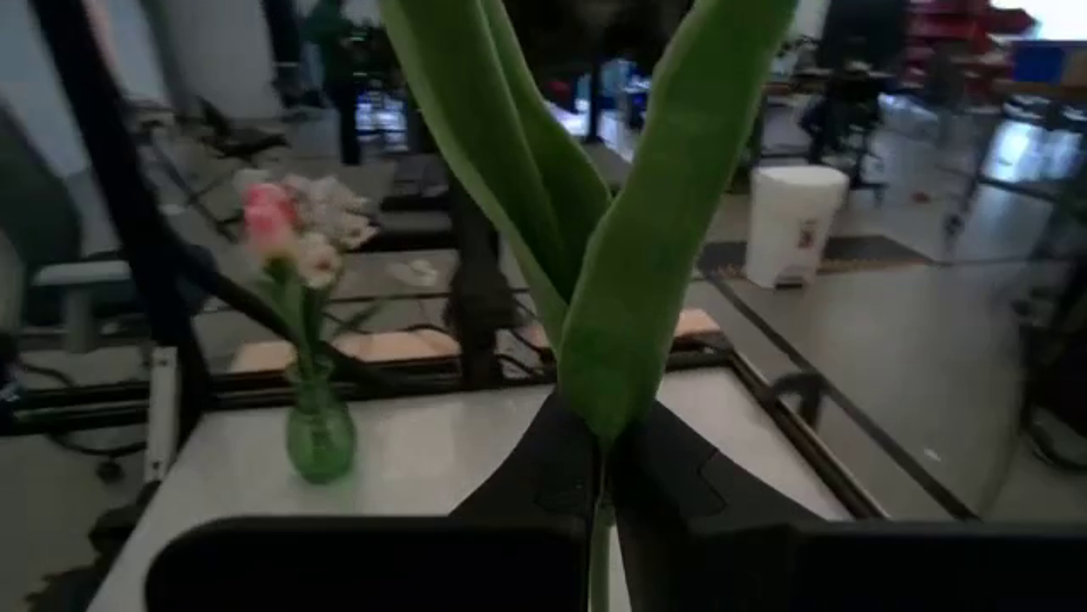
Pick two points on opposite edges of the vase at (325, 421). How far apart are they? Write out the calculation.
Real span ≈ 6.4 cm
Endpoints: (287, 425), (351, 419)
Apparent span = √((351 − 287)² + (425 − 419)²) = 64 px
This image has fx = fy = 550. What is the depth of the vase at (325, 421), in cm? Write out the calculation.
Distance from the camera = focal length × real span ÷ apparent span = 550 × 6.4 ÷ 64 = 55.0 cm
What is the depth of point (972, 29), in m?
4.151
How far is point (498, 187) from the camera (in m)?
0.095
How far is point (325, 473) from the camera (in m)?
0.589
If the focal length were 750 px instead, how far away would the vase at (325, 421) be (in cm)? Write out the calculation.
Distance from the camera = focal length × real span ÷ apparent span = 750 × 6.4 ÷ 64 = 75.0 cm
